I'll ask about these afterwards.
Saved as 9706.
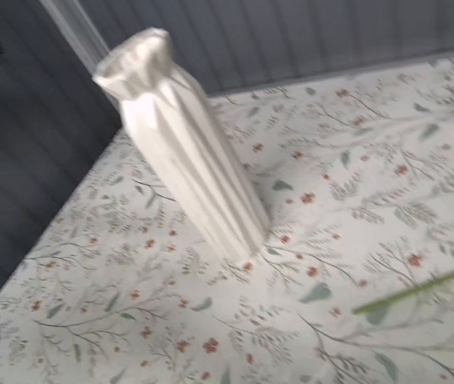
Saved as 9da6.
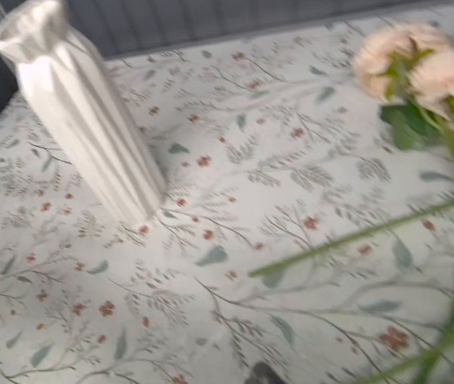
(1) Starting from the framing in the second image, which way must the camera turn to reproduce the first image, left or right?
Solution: Left.
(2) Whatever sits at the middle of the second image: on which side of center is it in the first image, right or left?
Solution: Right.
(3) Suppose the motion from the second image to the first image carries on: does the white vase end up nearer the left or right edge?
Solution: Right.
